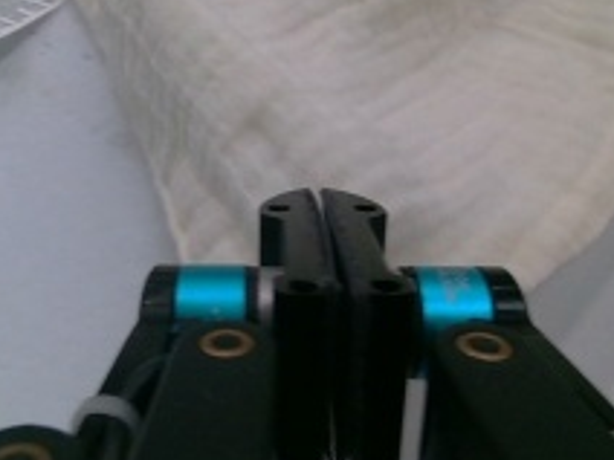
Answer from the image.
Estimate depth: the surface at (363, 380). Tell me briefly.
The surface at (363, 380) has a depth from the camera of 0.079 meters.
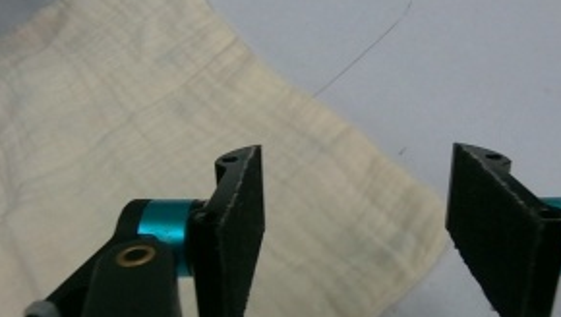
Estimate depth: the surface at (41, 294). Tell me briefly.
The surface at (41, 294) has a depth from the camera of 0.185 meters.
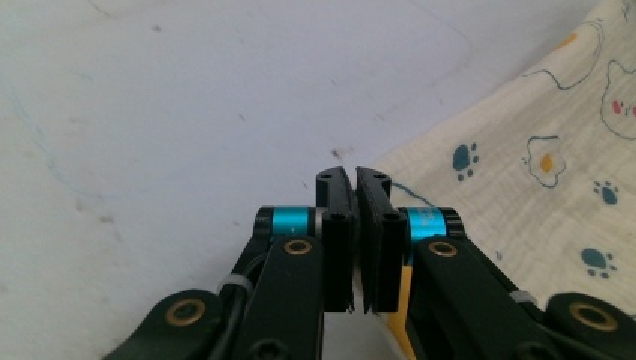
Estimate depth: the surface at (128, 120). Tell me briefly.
The surface at (128, 120) has a depth from the camera of 0.176 meters.
